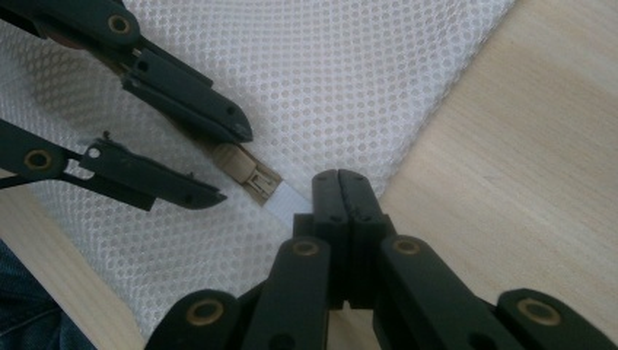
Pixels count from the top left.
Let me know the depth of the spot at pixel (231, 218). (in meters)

Along the camera's viewing axis, the spot at pixel (231, 218) is 0.121 m out.

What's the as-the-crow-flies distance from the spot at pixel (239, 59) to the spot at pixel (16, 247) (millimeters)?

A string stretched from the spot at pixel (239, 59) to the spot at pixel (16, 247) would measure 127 mm.

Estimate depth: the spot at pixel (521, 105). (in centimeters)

From the viewpoint of this photo, the spot at pixel (521, 105) is 11.4 cm away.

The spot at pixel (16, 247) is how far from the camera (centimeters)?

The spot at pixel (16, 247) sits 13.8 cm from the camera.

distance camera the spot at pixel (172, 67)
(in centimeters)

The spot at pixel (172, 67) sits 10.2 cm from the camera.

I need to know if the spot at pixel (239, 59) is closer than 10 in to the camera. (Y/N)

Y.

